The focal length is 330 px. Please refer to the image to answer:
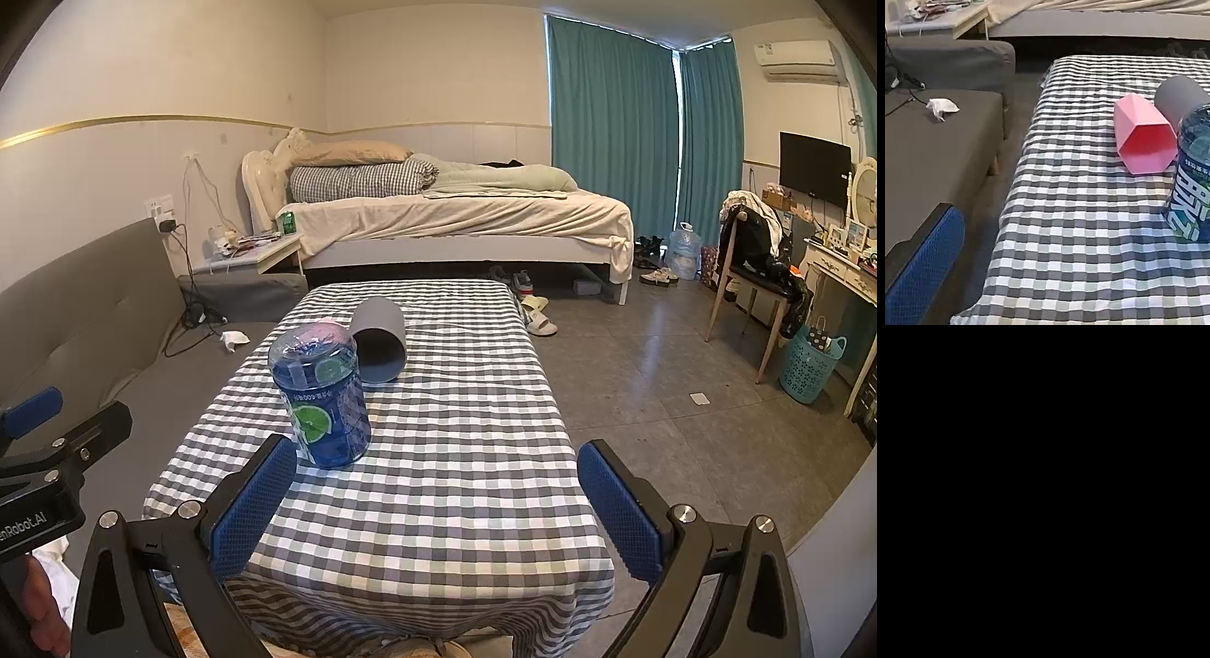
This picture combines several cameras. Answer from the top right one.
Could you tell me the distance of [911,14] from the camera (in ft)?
3.931

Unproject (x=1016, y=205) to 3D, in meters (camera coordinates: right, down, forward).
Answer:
(-0.031, 0.043, 0.327)

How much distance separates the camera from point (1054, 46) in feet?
6.644

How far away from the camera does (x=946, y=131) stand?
32.98 inches

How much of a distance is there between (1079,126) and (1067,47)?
171.7 cm

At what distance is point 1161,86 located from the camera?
1.326ft

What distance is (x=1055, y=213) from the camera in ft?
1.035

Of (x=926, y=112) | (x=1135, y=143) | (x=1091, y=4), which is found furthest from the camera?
(x=1091, y=4)

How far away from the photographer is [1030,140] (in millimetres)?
422

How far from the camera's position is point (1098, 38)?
1.938 m

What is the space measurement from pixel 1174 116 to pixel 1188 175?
0.439ft

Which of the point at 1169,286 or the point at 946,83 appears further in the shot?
the point at 946,83

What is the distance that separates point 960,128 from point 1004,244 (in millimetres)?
614

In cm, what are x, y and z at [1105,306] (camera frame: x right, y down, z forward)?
(4.0, 11.0, 23.3)

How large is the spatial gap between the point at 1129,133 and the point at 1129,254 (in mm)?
125

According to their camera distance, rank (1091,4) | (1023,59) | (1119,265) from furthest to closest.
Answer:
1. (1023,59)
2. (1091,4)
3. (1119,265)

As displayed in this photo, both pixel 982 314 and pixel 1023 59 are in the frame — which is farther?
pixel 1023 59

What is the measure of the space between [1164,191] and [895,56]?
102.5 centimetres

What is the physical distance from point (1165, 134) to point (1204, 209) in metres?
0.108

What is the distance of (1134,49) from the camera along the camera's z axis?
1.912 m

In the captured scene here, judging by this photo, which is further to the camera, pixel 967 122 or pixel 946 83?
pixel 946 83

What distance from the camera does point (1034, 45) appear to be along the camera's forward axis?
2.034 metres

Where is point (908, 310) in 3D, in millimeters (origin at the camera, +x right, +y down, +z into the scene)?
(-39, 41, 79)
